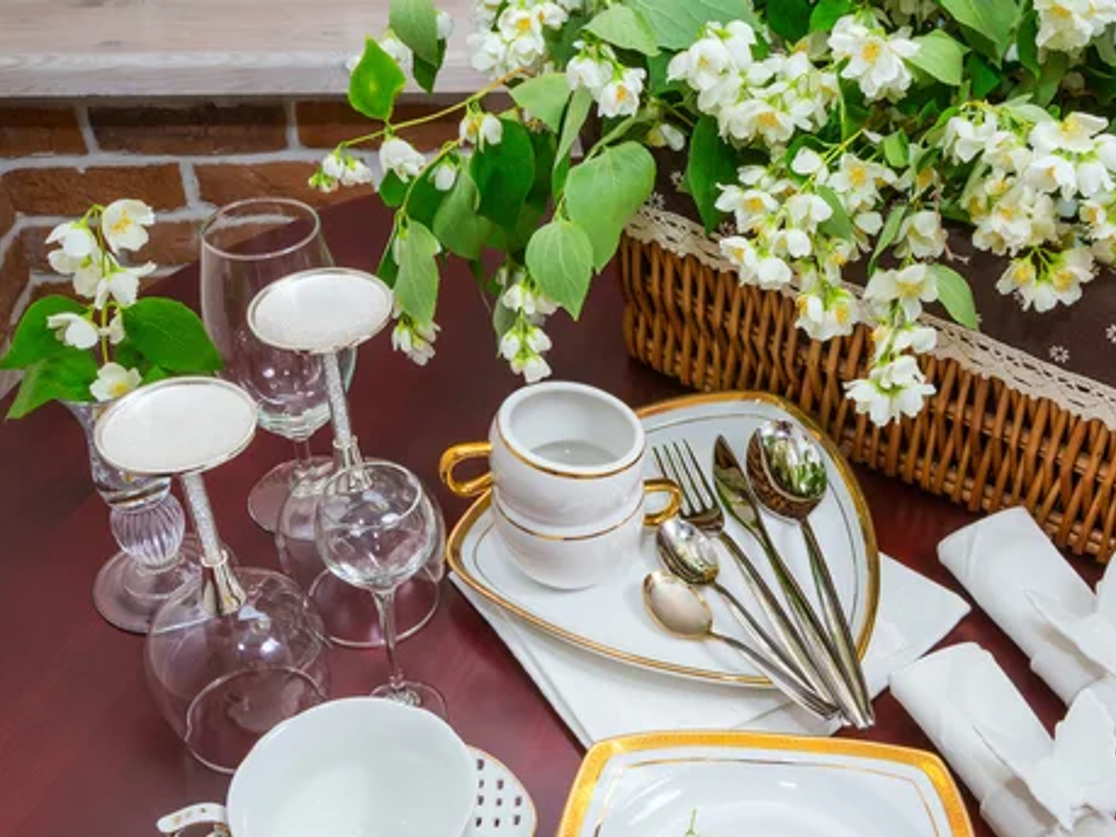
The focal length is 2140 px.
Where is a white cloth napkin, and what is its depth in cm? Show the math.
Location: (701, 701)
Opposite edges: (545, 692), (968, 609)
Apparent size = √((968 - 545)² + (692 - 609)²) = 431 px
Real size ≈ 20.4 cm
Distance = focal length × real size / apparent size = 2140 × 20.4 / 431 = 101.3 cm
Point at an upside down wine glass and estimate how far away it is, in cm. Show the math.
Location: (229, 607)
Opposite edges: (171, 378), (254, 743)
Apparent size = √((254 - 171)² + (743 - 378)²) = 374 px
Real size ≈ 17.3 cm
Distance = focal length × real size / apparent size = 2140 × 17.3 / 374 = 99.0 cm
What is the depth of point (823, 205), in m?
0.957
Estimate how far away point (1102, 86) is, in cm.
104.3
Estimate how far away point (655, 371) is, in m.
1.195
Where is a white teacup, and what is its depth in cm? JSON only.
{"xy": [346, 813], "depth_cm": 92.5}
